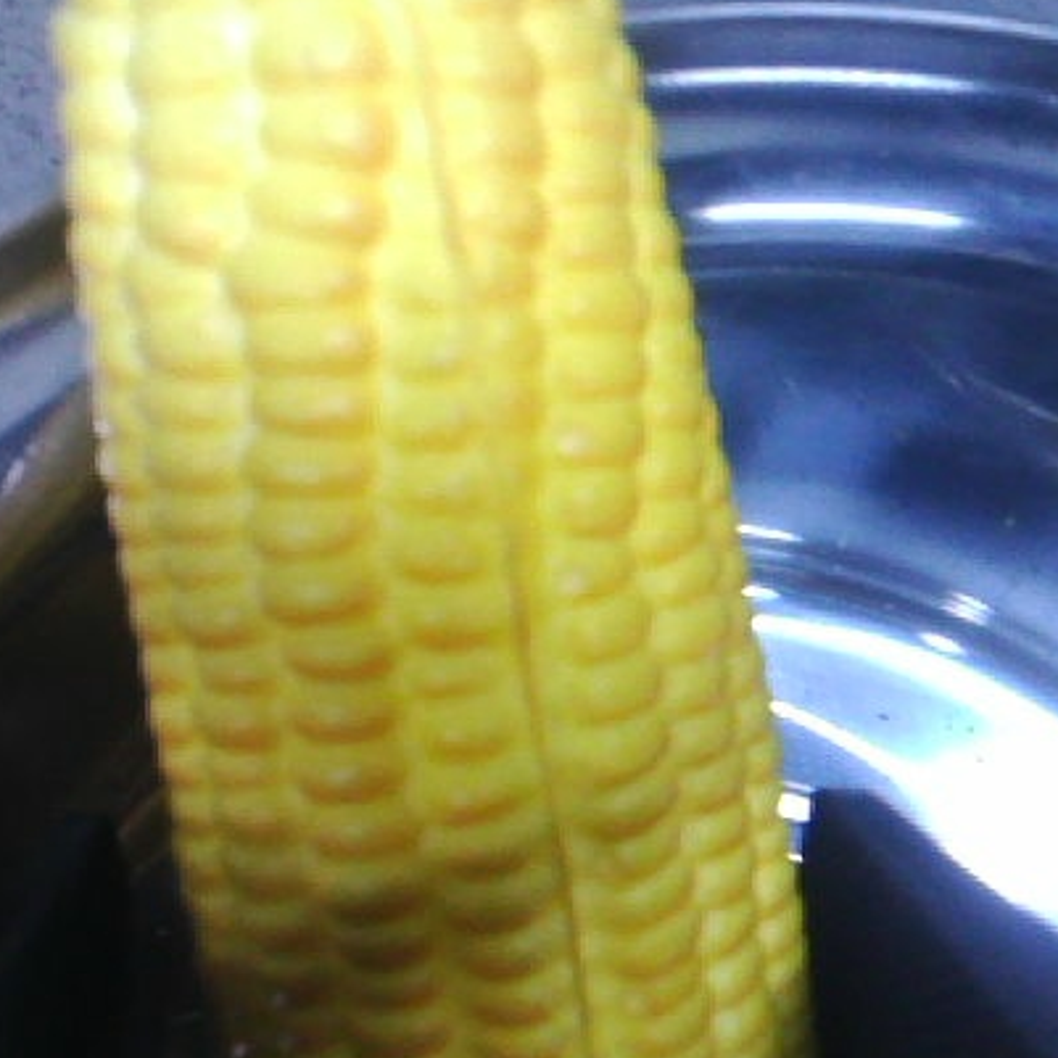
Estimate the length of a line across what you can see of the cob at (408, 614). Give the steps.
Real size ≈ 4.1 cm
Opposite edges: (142, 663), (739, 555)
Apparent size = √((739 - 142)² + (663 - 555)²) = 607 px
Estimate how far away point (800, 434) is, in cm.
15.1
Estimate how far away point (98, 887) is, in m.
0.10
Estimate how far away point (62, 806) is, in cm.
14.4
